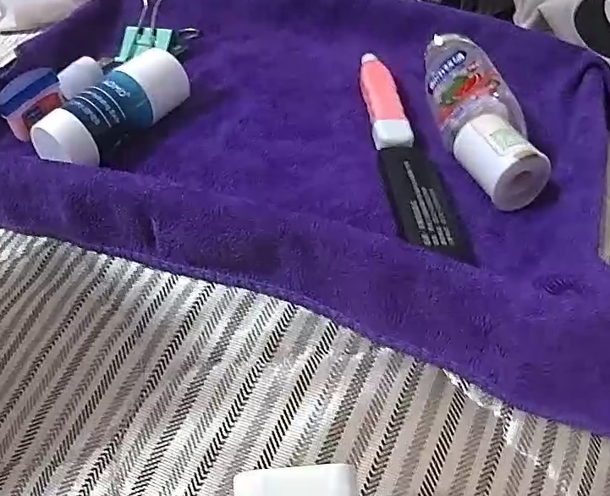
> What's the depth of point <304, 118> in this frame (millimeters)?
~252 mm
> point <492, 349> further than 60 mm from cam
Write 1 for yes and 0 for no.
1
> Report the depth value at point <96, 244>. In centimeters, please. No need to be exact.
~20 cm
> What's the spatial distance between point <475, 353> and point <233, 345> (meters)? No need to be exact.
~0.08 m
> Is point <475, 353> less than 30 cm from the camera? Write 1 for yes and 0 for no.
1
